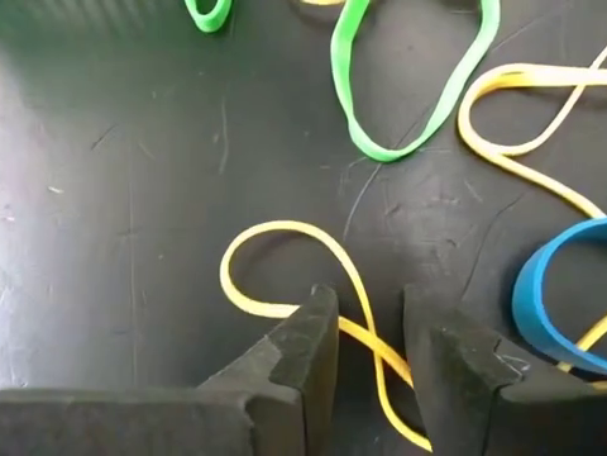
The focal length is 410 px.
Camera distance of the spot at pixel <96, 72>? roughly 13.3 cm
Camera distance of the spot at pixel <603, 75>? roughly 10.6 cm
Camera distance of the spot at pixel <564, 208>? roughly 10.6 cm
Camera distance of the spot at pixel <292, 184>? roughly 11.8 cm
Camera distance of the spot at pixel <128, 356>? roughly 11.7 cm
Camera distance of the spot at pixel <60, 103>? roughly 13.3 cm
